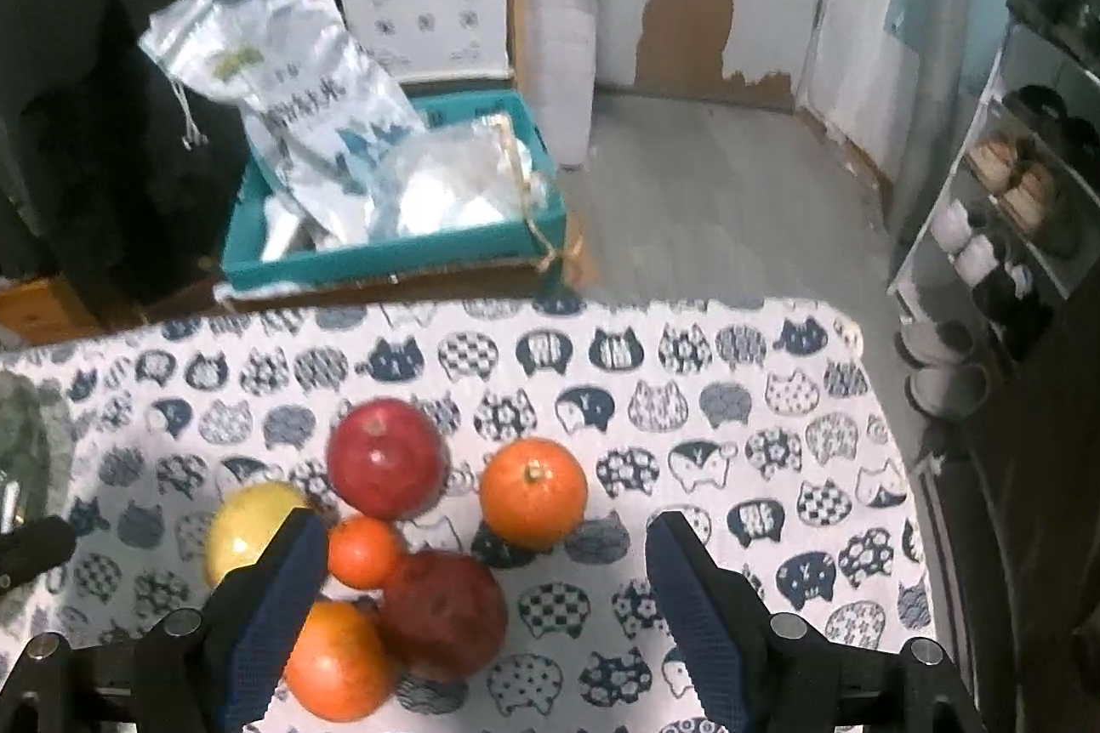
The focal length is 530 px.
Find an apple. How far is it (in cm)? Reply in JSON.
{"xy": [384, 454], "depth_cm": 27.8}
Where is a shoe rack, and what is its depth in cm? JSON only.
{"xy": [928, 266], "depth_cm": 78.1}
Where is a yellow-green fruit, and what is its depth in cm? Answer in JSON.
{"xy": [253, 512], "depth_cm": 25.4}
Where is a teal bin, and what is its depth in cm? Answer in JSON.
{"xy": [508, 240], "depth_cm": 48.7}
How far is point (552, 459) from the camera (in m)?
0.28
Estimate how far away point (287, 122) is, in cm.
44.3
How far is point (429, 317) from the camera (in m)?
0.37
